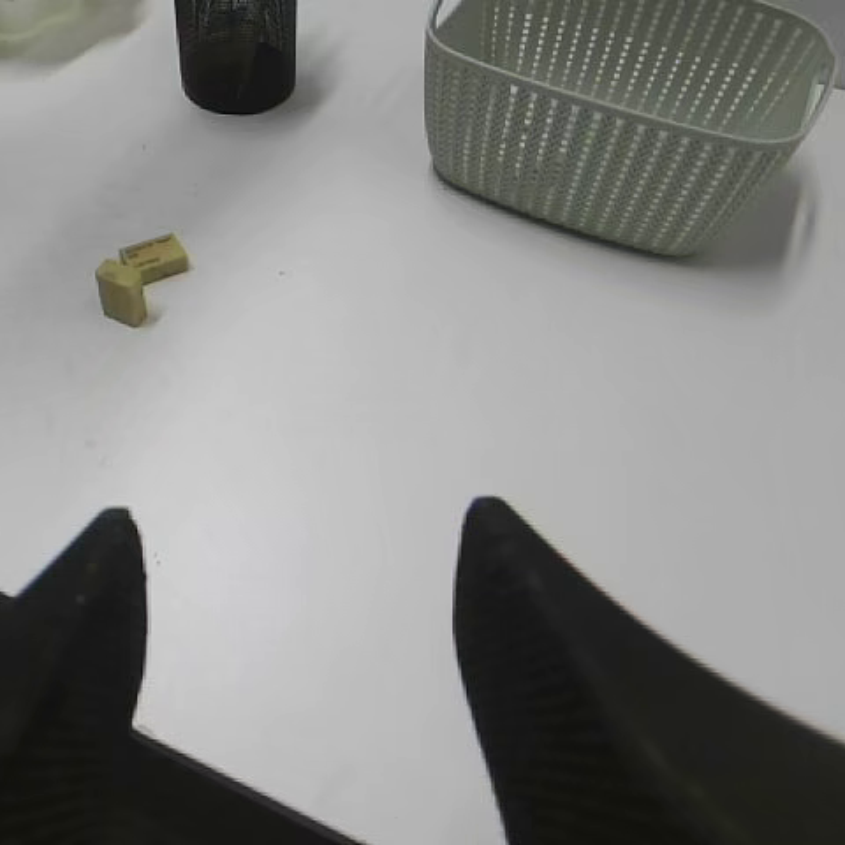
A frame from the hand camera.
- Say how the jaws should travel, in their own frame, to arrive at the basket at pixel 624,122. Give it in cm. Answer in JSON. Count right and down and forward as positive.
- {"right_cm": 16.4, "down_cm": -1.6, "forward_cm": 34.2}
- How long is a straight line from the fingertips to the yellow eraser at pixel 120,282? Give it in cm. Answer in JSON.
- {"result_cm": 33.2}
